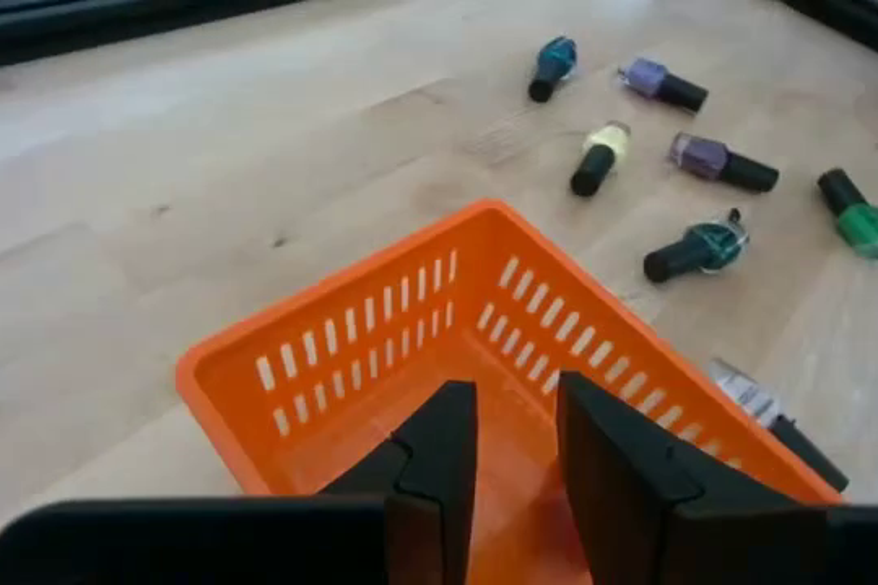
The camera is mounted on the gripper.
left or right: which way does the basket @ (470, 306) go to reach the green nail polish bottle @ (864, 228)?
Answer: right
i need to know: does the basket @ (470, 306) go farther from the camera or closer to the camera when it's moved to the green nail polish bottle?
Answer: farther
